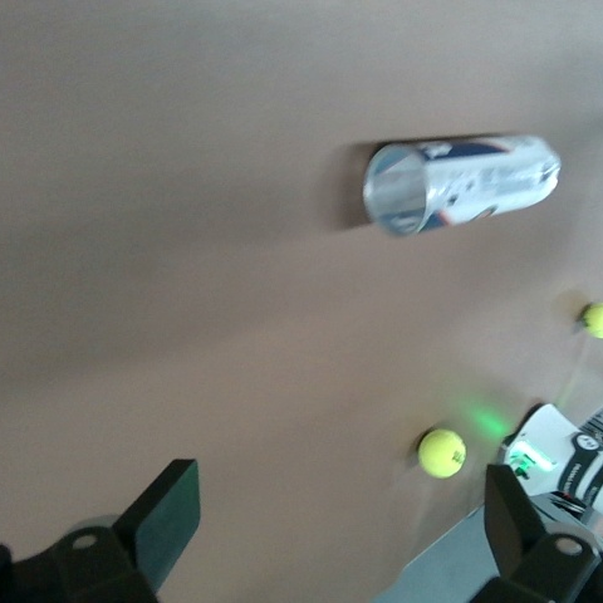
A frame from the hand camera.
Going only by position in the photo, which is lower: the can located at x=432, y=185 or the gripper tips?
The gripper tips are lower in the photo.
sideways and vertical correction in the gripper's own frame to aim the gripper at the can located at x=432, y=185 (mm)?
The gripper should go 57 mm right and 138 mm up.
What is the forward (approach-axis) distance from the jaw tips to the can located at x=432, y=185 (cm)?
Looks like 23.2 cm.
